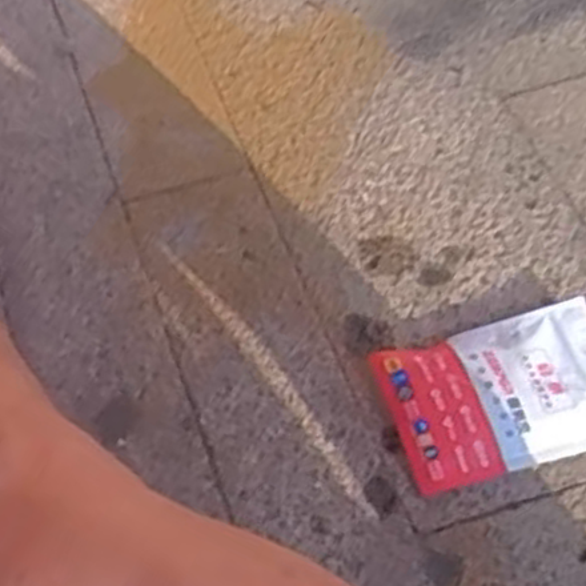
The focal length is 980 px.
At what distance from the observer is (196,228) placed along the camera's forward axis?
68.7 centimetres

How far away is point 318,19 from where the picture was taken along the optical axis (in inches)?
31.29

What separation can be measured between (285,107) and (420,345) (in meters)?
0.23

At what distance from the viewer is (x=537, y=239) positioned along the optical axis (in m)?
0.69

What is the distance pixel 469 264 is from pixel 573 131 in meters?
0.15

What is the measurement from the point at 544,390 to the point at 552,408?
1.2 cm

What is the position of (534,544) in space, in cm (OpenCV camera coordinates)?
(13.7, 14.3, 56.9)

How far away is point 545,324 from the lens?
63.8 cm

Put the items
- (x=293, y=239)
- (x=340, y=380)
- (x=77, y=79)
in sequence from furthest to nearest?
1. (x=77, y=79)
2. (x=293, y=239)
3. (x=340, y=380)

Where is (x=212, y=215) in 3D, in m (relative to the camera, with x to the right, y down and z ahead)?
(-0.058, -0.055, 0.694)

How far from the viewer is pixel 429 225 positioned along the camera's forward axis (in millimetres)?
692

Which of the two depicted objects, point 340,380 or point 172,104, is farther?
point 172,104

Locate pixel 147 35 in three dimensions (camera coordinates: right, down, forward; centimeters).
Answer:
(-11.9, -20.8, 79.2)

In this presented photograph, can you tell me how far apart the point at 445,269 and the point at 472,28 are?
234 millimetres

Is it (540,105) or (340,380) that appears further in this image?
(540,105)

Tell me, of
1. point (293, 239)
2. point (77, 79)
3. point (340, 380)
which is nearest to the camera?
point (340, 380)

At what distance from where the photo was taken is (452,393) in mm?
607

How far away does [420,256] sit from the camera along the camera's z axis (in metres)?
0.68

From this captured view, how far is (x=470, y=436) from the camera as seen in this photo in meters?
0.59

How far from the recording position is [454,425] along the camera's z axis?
0.60 meters

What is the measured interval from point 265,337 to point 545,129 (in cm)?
27.2

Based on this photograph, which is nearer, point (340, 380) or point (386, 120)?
point (340, 380)

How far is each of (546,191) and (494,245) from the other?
0.06 m
